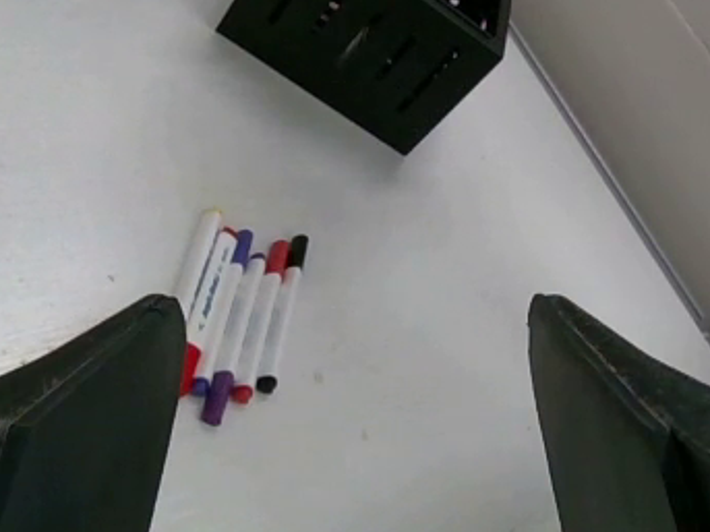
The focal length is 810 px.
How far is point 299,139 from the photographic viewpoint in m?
0.621

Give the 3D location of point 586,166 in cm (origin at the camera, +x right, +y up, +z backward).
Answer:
(24.9, 10.7, -85.7)

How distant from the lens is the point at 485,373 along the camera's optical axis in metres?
0.604

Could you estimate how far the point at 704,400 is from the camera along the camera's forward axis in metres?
0.093

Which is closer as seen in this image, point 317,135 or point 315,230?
point 315,230

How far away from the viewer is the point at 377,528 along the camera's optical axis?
485mm

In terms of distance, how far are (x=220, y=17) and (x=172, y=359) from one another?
552mm

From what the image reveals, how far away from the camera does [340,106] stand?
2.164 feet

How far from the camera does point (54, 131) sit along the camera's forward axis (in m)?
0.500

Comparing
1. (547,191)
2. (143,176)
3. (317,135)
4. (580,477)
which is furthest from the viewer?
(547,191)

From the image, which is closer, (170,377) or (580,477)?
(580,477)

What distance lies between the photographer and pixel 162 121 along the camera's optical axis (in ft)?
1.814

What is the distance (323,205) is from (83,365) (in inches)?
19.56

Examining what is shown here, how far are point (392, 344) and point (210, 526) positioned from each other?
189 millimetres

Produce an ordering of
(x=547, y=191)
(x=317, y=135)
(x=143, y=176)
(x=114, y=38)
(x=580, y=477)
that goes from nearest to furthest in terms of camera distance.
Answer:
1. (x=580, y=477)
2. (x=143, y=176)
3. (x=114, y=38)
4. (x=317, y=135)
5. (x=547, y=191)

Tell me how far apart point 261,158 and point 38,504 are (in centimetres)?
51.3

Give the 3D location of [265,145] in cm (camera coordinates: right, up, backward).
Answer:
(-6.5, 8.9, -59.6)

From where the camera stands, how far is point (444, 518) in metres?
0.516

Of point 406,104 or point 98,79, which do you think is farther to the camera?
point 406,104

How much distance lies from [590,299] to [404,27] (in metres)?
0.307

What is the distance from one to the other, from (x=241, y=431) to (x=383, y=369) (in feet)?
0.396

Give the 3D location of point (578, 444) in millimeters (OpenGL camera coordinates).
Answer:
(32, -25, -115)

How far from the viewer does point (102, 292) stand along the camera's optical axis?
46.2cm
